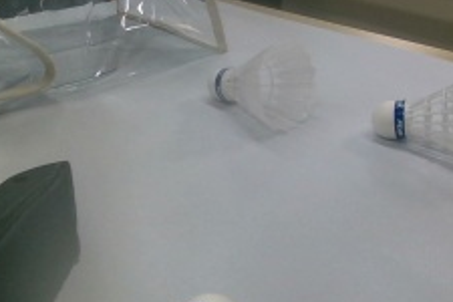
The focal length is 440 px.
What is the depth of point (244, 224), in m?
0.222
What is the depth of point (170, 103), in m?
0.344
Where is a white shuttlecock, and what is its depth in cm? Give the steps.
Pixel: (266, 83)
Opposite edges: (240, 106), (315, 72)
Span in pixels = √((315 - 240)² + (106 - 72)²) = 82 px
True span ≈ 6.0 cm
Depth = focal length × true span / span in pixels = 440 × 6.0 / 82 = 32.2 cm
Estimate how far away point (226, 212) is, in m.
0.230
